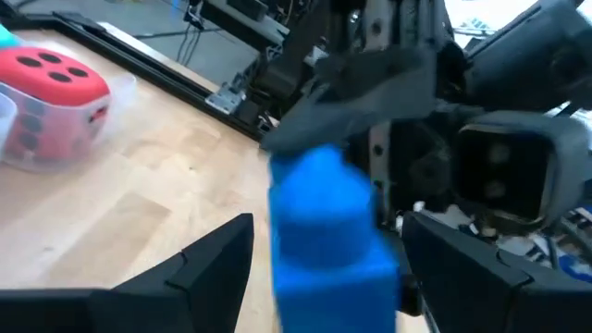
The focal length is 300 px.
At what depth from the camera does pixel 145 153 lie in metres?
0.385

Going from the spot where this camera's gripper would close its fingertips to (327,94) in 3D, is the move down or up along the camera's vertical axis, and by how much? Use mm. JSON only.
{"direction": "up", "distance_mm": 52}

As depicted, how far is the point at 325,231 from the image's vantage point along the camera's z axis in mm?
84

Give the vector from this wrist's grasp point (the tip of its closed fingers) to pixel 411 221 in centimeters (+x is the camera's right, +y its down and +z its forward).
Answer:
(2.8, -0.2, -1.0)

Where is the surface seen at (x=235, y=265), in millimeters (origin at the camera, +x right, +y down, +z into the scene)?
(-18, 27, 86)

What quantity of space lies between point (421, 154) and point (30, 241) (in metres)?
0.286

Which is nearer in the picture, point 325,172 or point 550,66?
point 325,172

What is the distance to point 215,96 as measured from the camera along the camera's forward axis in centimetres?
59.2

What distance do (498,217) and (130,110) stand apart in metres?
0.472

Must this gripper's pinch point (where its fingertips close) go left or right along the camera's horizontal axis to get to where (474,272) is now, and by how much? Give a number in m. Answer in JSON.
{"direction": "right", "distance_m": 0.031}

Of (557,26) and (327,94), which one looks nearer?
(327,94)

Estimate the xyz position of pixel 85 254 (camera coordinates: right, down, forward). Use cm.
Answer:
(-17.4, 6.9, 24.3)

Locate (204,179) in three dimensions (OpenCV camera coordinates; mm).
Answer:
(-127, 13, 407)

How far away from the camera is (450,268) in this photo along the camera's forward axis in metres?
0.078

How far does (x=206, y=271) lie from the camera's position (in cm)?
6.7

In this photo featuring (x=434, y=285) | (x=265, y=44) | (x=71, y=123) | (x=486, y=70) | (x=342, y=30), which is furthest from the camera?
(x=265, y=44)

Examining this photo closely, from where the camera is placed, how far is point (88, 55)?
50.9 cm

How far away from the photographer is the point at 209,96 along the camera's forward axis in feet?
1.924

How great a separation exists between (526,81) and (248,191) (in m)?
0.349

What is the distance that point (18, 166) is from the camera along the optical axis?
271 mm

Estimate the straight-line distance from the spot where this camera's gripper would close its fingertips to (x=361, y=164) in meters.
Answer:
0.063

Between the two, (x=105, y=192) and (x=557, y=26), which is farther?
(x=105, y=192)

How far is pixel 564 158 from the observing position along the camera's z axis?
120 millimetres

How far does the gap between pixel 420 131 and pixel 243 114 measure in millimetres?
472

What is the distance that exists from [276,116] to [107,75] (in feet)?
0.987

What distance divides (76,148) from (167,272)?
0.997 ft

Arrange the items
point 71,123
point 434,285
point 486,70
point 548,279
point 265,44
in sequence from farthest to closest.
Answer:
point 265,44, point 71,123, point 486,70, point 434,285, point 548,279
